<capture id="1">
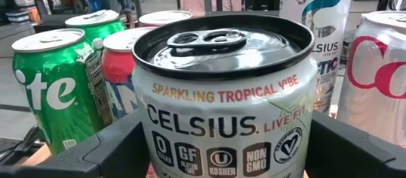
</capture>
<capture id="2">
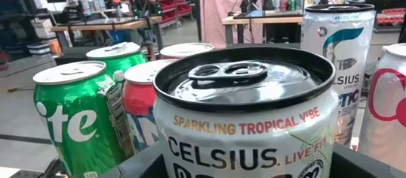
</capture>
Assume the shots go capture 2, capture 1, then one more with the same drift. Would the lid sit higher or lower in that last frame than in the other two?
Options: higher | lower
higher
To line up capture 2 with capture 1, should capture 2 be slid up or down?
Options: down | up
up
